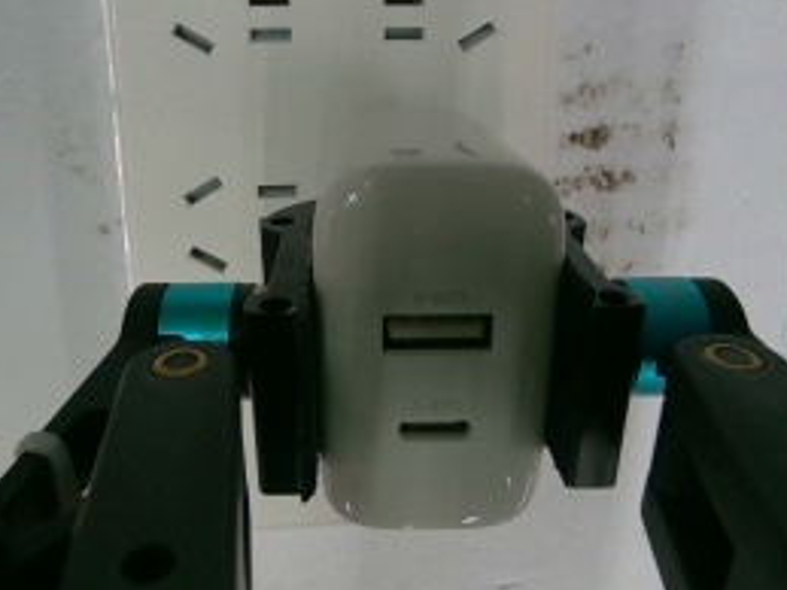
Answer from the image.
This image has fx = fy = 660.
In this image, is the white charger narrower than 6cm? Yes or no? yes
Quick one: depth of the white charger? 8.4cm
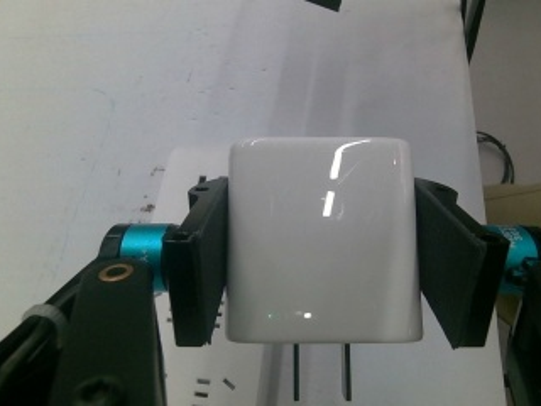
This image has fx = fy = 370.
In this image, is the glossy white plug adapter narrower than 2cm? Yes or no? no
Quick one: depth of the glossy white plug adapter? 9.0cm
